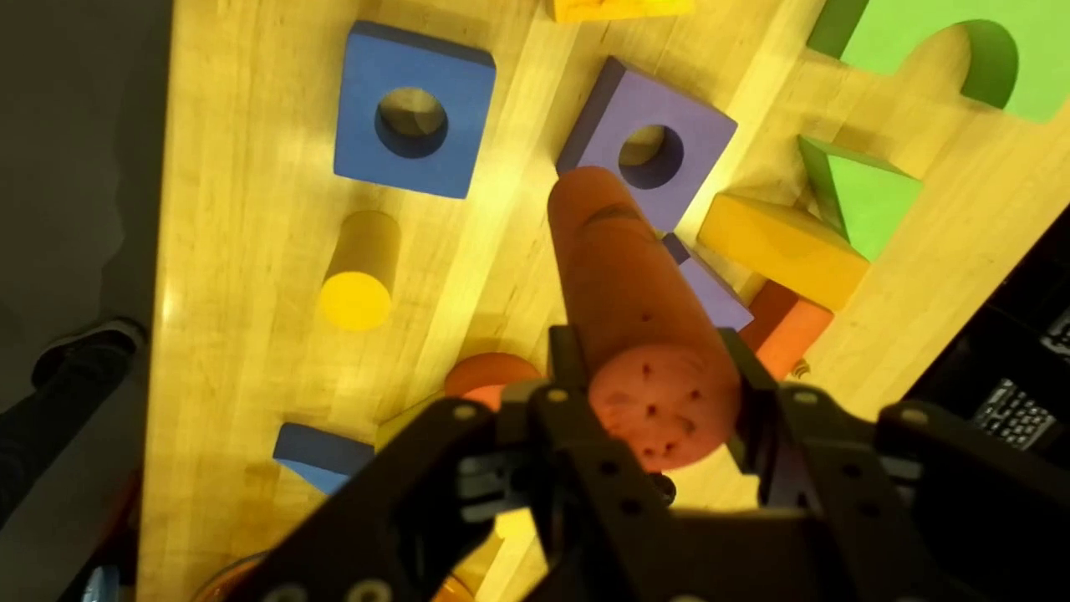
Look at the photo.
Question: Along the viewing direction, how far away is the blue holed block located at <395, 59>? Tell me briefly.
Answer: Roughly 30.2 centimetres from the viewpoint.

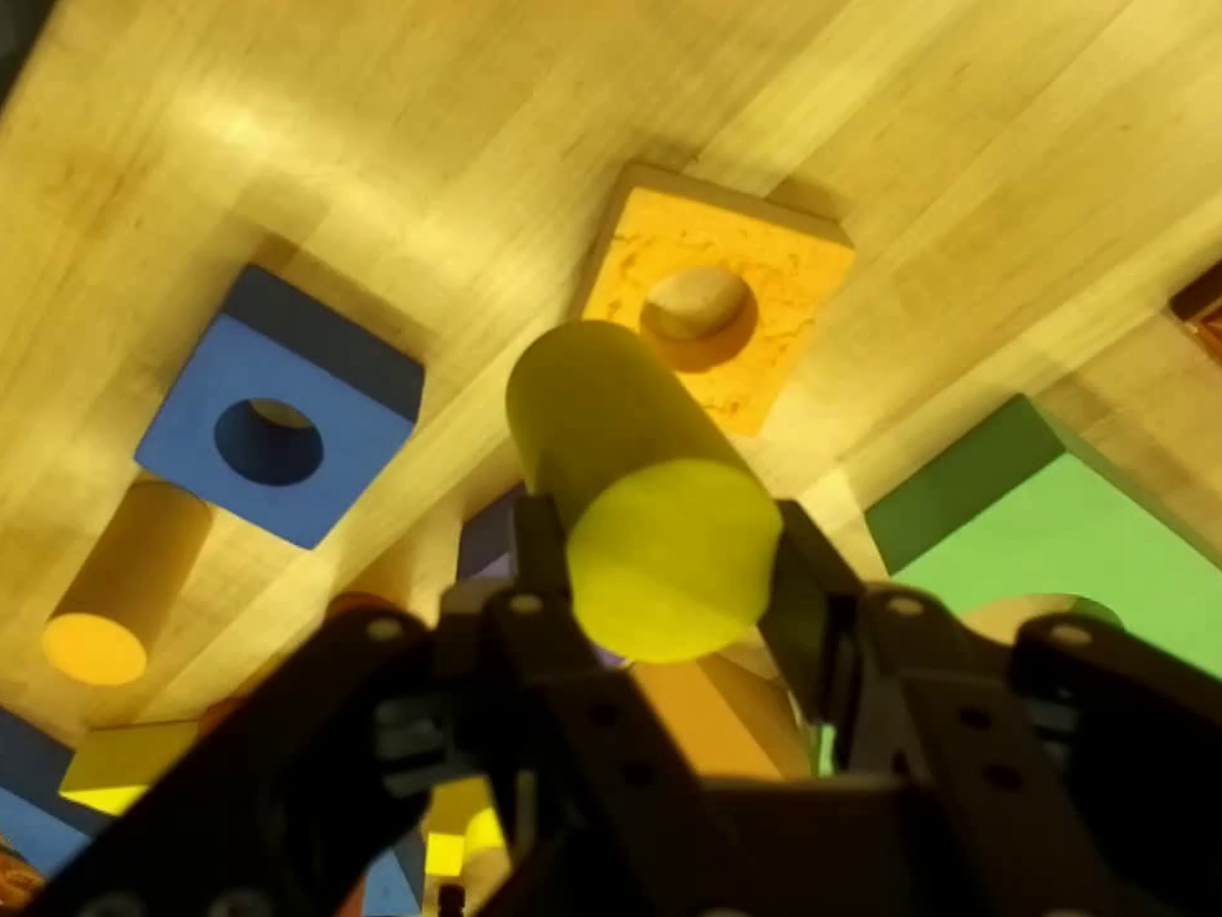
Question: Along the viewing direction, how far away is the yellow cylindrical block located at <671, 520>? Tell me briefly.
Answer: Roughly 14.8 centimetres from the viewpoint.

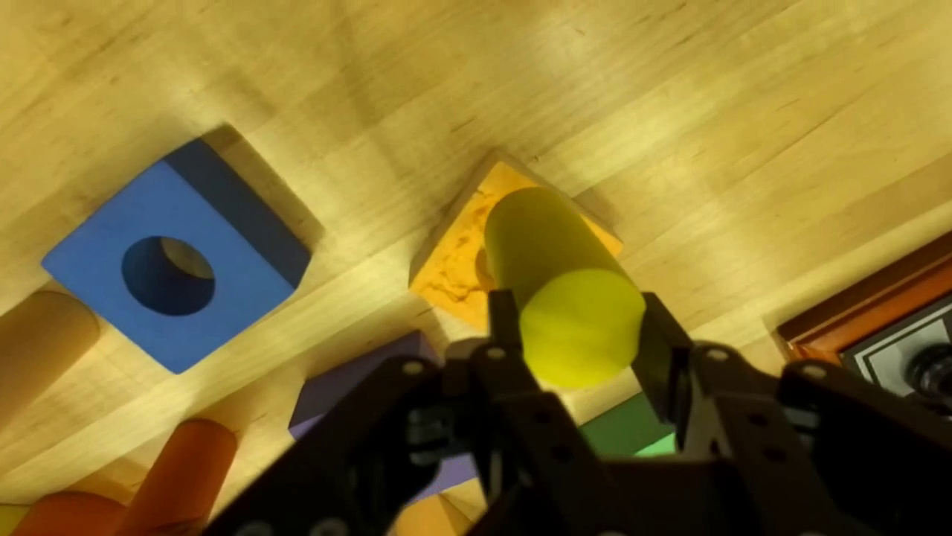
Question: Along the viewing direction, how far away is the light orange square block located at <444, 278>? Tell me briefly.
Answer: Roughly 25.4 centimetres from the viewpoint.

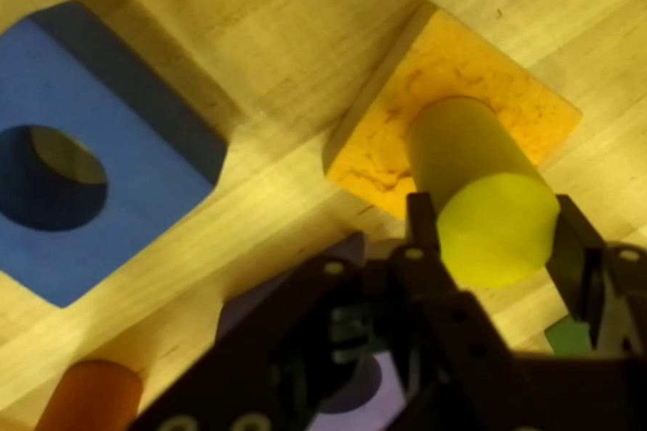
Question: Along the viewing direction, how far away is the yellow cylindrical block located at <496, 204>? Tell me briefly.
Answer: Roughly 14.7 centimetres from the viewpoint.

